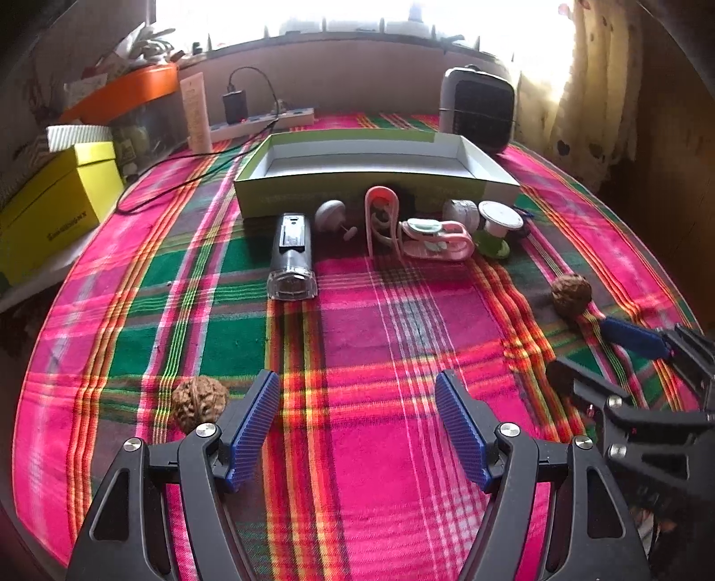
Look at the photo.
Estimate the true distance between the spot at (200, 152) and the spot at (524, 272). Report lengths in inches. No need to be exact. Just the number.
18
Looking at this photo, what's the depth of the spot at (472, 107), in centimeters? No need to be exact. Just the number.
29
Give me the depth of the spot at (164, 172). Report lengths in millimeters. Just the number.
325
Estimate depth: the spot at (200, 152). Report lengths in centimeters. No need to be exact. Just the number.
34
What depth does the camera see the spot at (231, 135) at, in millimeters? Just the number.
410
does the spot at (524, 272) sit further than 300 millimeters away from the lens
no
